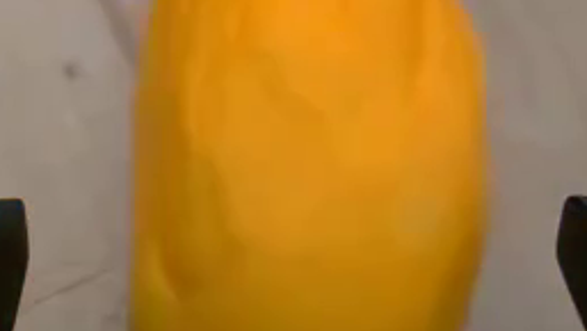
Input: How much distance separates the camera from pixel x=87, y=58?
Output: The distance between the lens and pixel x=87, y=58 is 15.5 centimeters.
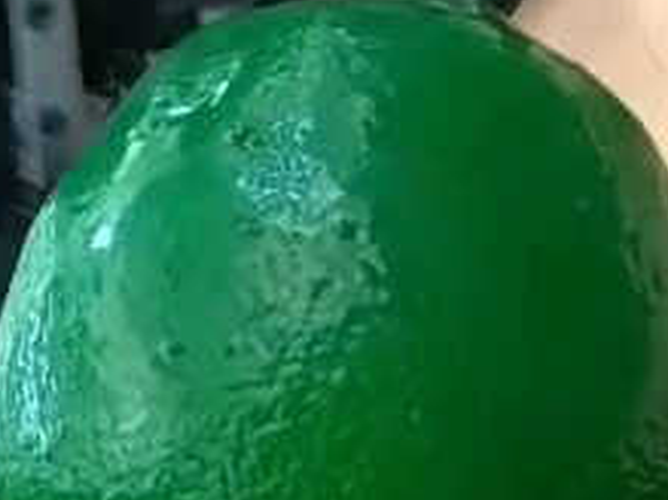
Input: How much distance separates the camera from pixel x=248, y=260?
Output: The distance between the lens and pixel x=248, y=260 is 7.0 centimeters.
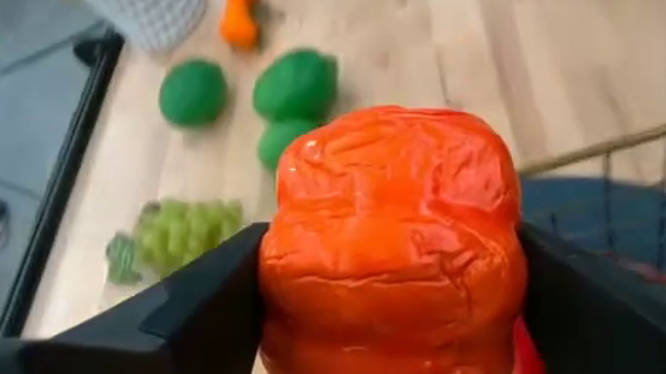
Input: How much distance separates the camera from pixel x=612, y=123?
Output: The distance between the lens and pixel x=612, y=123 is 32.1 centimeters.
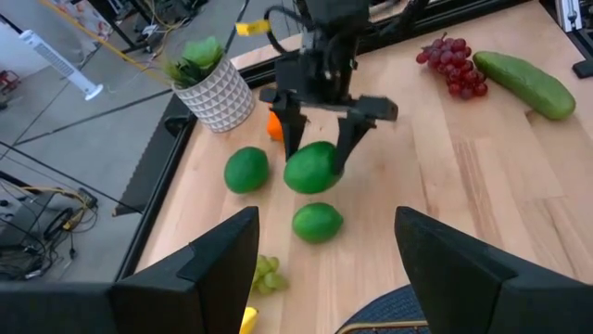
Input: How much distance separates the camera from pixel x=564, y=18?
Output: The distance between the lens and pixel x=564, y=18 is 44.7 centimeters.
